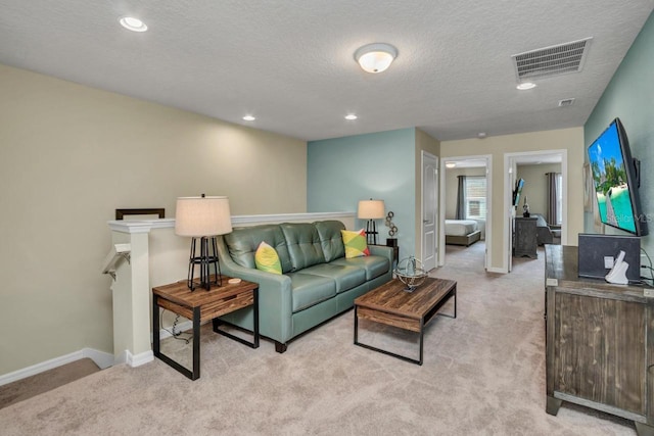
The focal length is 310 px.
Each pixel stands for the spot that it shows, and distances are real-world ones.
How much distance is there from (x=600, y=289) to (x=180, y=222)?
9.03ft

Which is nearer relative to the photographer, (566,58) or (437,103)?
(566,58)

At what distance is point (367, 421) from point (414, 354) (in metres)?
0.90

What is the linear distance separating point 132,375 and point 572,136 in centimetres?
626

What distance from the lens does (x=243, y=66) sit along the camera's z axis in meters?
2.55

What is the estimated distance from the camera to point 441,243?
5.95 metres

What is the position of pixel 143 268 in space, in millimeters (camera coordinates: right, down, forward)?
(-1432, 391, 2402)

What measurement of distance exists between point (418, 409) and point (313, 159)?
4572mm

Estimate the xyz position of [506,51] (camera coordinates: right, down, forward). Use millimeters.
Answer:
(1339, -1244, 2297)

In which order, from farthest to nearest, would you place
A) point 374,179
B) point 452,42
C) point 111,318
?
point 374,179 → point 111,318 → point 452,42

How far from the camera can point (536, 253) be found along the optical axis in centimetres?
693

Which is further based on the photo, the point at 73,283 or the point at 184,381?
the point at 73,283

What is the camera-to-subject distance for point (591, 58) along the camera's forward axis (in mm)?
2426

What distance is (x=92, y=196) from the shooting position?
3014 millimetres

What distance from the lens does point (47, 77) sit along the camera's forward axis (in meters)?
2.72

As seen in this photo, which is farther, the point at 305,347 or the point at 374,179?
the point at 374,179

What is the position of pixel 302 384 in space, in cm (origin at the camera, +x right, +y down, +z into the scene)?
(-17, 115, 212)

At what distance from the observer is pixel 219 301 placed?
2348 mm

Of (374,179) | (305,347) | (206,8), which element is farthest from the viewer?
(374,179)

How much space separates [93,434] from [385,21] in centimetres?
293

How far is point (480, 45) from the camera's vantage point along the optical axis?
2.20 metres

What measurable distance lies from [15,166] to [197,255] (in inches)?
63.5

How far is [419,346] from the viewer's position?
8.27ft
